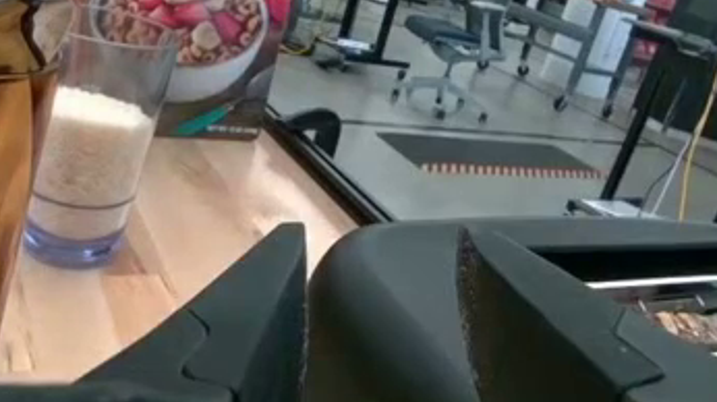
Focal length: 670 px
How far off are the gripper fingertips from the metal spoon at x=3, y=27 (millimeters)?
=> 206 mm
